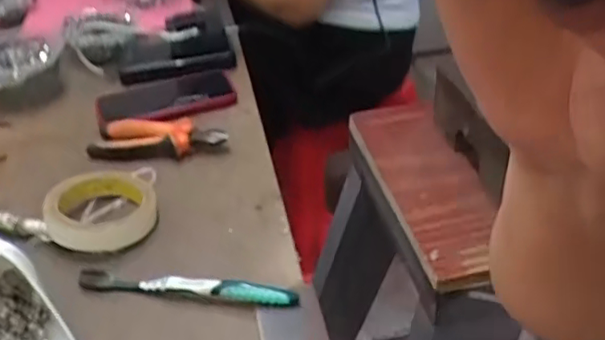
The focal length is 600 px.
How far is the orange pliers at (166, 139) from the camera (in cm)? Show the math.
Edge pixels: (90, 143), (228, 139)
Real size parallel to the image plane ≈ 15.1 cm
Size in the image = √((228 - 90)² + (143 - 139)²) = 138 px
Distance = focal length · real size / size in the image = 600 · 15.1 / 138 = 65.7 cm
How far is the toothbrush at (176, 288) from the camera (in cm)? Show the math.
Edge pixels: (79, 277), (299, 297)
Real size parallel to the image plane ≈ 18.0 cm
Size in the image = √((299 - 79)² + (297 - 277)²) = 221 px
Distance = focal length · real size / size in the image = 600 · 18.0 / 221 = 48.9 cm
